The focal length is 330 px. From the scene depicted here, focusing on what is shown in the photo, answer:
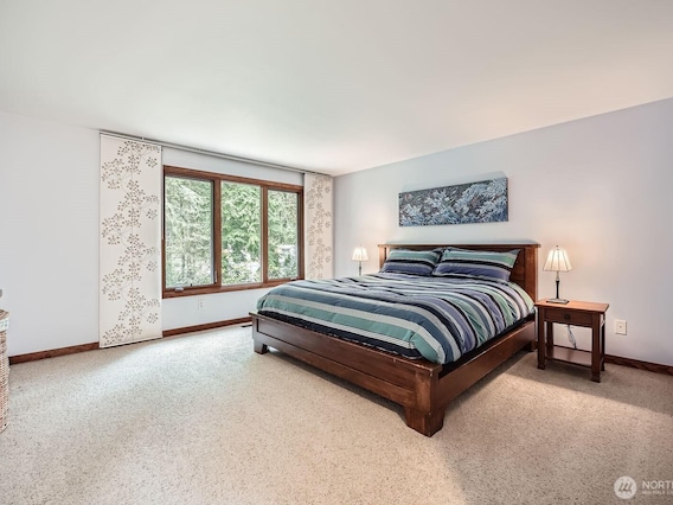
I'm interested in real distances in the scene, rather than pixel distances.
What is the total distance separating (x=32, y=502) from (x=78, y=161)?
10.1ft

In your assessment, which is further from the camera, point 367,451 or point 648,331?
point 648,331

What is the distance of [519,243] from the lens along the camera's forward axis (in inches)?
137

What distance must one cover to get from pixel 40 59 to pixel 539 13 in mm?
2971

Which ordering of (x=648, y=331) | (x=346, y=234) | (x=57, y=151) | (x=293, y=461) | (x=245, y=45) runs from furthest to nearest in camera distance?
(x=346, y=234) → (x=57, y=151) → (x=648, y=331) → (x=245, y=45) → (x=293, y=461)

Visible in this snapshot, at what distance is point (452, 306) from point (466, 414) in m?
0.68

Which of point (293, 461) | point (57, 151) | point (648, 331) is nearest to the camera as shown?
point (293, 461)

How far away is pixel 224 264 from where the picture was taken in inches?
176

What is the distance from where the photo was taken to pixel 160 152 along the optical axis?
12.5ft

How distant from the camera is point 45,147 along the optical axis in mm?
3213

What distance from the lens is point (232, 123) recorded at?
126 inches

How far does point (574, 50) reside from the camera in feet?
6.48

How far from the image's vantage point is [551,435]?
1819mm

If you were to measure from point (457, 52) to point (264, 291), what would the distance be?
3.79m

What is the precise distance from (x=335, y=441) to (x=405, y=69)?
2.36m

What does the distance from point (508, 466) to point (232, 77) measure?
2.86 meters

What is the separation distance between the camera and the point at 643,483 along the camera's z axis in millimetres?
1443

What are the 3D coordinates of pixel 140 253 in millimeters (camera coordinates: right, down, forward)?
(-2175, 7, 3720)

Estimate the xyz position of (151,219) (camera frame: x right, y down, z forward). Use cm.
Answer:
(-209, -37, 378)

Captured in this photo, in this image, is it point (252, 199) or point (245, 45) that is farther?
point (252, 199)

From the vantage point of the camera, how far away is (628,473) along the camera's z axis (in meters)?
1.50

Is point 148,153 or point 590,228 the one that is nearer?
point 590,228

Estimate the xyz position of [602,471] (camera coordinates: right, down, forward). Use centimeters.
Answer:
(125, 103, 152)
